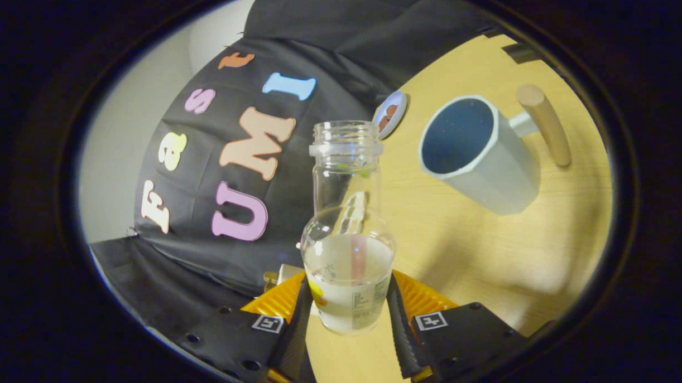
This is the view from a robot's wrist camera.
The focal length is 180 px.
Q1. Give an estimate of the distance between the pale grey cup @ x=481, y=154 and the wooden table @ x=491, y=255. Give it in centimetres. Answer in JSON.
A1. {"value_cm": 15.5}

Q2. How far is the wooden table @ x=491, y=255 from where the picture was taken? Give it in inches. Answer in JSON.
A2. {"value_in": 6.0}

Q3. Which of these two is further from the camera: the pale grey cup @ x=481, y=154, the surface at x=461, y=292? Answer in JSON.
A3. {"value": "surface at x=461, y=292"}

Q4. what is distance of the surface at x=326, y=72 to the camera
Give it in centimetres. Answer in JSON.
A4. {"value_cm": 82.6}

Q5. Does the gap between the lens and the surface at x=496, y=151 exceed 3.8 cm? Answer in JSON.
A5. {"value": true}

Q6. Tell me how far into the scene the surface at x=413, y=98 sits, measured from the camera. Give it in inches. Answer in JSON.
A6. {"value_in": 20.1}

